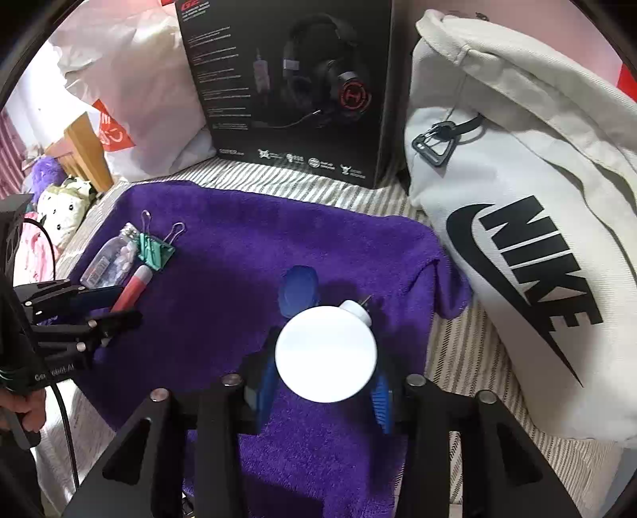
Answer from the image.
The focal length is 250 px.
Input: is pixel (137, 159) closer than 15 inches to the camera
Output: yes
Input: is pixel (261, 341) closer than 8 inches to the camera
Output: yes
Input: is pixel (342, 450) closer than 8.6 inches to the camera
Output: yes
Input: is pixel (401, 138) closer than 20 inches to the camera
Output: yes
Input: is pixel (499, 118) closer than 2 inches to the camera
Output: no
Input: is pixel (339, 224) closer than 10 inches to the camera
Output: yes
